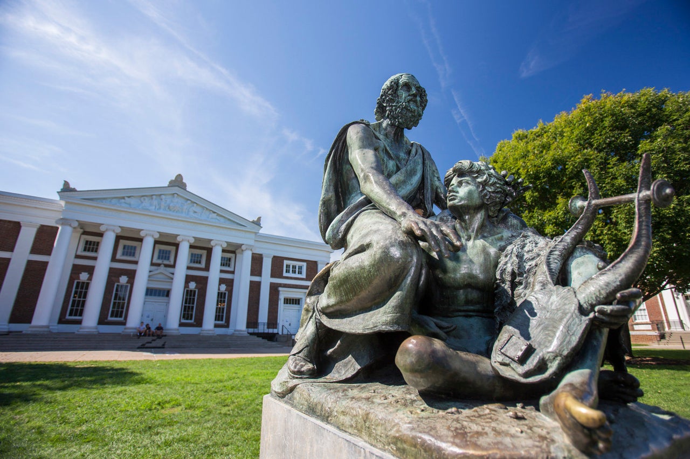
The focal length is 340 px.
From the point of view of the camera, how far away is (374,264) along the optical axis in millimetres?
1528

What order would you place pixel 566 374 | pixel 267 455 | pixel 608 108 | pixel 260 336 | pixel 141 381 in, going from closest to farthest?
pixel 566 374 < pixel 267 455 < pixel 141 381 < pixel 608 108 < pixel 260 336

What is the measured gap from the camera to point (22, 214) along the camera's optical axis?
26094mm

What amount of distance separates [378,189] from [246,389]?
6.65 meters

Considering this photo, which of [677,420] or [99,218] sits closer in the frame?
[677,420]

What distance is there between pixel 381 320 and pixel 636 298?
0.88 metres

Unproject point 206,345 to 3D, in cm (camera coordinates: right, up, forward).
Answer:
(-919, -773, 2242)

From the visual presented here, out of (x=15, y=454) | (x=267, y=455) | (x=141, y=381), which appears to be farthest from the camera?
(x=141, y=381)

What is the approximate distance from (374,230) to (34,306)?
3318cm

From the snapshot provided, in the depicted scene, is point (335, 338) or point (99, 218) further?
point (99, 218)

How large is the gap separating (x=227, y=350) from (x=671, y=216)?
2143 cm

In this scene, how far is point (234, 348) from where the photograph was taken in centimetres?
2208

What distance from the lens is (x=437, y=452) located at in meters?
0.93

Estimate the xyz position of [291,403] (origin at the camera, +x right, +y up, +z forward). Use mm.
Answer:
(-287, -932, 1802)

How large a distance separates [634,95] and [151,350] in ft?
79.5

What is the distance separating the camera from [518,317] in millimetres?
1304

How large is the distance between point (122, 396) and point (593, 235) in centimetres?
1324

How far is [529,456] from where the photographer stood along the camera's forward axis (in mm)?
828

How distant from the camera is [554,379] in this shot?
1.10 meters

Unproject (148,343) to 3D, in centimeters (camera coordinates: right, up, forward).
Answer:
(-1219, -707, 2092)

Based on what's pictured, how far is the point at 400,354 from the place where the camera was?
123 centimetres

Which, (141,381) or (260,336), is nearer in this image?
(141,381)

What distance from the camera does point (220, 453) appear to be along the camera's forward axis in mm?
3406
